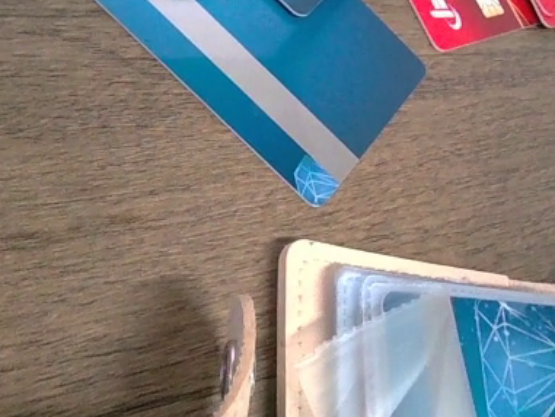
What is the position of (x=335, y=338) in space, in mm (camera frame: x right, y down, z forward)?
(11, 24, 106)

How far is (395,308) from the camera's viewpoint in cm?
11.0

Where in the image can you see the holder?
[296,343]

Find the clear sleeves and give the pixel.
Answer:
[395,356]

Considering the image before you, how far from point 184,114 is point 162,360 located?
0.161ft

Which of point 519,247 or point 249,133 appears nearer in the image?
point 249,133

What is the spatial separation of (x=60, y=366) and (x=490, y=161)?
0.113m

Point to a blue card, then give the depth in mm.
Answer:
(533, 400), 115 mm

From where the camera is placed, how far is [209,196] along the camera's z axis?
0.369 feet

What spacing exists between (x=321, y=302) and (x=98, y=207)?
4.6cm

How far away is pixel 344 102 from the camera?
0.441ft

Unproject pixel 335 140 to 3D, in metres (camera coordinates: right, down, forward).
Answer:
(0.013, -0.015, 0.130)

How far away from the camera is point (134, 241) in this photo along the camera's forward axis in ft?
0.337

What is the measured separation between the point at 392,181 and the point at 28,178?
0.257ft

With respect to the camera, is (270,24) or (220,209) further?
(270,24)

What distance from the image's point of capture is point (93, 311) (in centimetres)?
9.5

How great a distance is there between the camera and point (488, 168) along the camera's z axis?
0.488 feet

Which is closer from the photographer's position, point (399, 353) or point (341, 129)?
point (399, 353)

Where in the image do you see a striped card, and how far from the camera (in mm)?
(249, 64), 126 mm

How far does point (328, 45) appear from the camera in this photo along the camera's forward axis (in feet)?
0.453

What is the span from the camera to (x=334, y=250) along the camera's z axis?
4.61 inches
